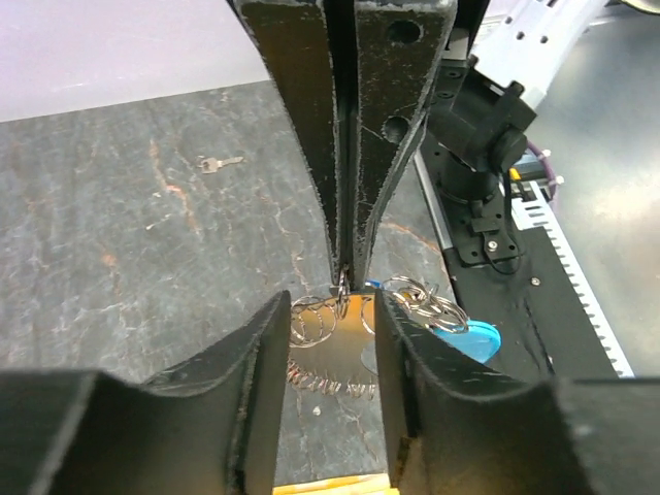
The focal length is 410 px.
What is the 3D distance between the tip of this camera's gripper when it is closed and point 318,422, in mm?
247

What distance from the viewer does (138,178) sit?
511 millimetres

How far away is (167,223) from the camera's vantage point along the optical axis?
474 millimetres

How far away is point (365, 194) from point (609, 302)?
0.36m

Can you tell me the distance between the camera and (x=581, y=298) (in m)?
0.39

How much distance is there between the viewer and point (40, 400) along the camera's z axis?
3.2 cm

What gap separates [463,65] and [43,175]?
0.58 meters

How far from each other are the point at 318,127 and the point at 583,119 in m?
0.51

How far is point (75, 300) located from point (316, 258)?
0.26 metres

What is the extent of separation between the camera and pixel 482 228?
422 mm

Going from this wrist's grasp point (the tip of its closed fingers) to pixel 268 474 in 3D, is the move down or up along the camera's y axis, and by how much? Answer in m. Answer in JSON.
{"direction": "down", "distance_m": 0.040}

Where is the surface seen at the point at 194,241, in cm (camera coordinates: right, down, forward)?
(-16.1, -0.8, 45.8)

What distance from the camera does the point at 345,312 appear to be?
0.18 metres

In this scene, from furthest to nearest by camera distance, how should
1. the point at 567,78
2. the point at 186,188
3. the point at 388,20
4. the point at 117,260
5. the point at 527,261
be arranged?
the point at 567,78 → the point at 186,188 → the point at 117,260 → the point at 527,261 → the point at 388,20

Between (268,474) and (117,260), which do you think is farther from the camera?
(117,260)

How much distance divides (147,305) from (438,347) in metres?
0.40

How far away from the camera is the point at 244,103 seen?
56.8cm

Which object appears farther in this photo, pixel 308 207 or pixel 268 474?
pixel 308 207

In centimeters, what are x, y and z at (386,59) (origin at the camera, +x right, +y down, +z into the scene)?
(1.3, -4.7, 10.1)

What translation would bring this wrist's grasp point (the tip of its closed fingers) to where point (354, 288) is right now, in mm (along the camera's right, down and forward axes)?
(9, -2, 23)

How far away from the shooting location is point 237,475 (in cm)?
7.2

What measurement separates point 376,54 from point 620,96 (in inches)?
22.58

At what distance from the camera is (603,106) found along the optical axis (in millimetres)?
514

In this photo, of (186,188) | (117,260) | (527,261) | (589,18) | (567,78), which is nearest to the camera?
(589,18)

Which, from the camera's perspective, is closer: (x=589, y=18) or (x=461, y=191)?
(x=589, y=18)

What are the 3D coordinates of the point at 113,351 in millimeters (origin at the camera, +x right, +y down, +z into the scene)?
(-222, 102, 401)

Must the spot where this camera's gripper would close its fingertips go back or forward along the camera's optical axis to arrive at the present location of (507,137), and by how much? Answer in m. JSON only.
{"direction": "forward", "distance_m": 0.185}
